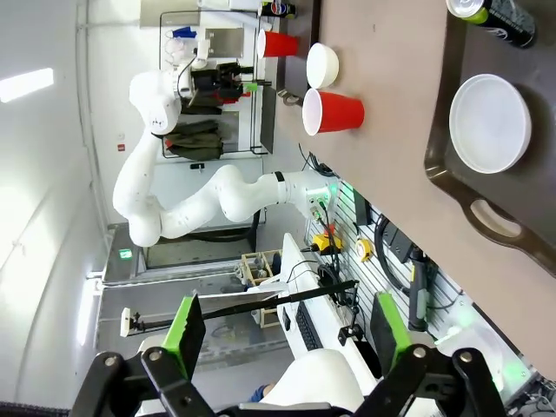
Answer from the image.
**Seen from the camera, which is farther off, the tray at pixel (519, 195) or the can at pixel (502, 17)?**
tray

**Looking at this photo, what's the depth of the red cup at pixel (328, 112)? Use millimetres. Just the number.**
583

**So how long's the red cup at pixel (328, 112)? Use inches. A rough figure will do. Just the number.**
5

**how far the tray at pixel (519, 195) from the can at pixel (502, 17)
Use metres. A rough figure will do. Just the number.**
0.21

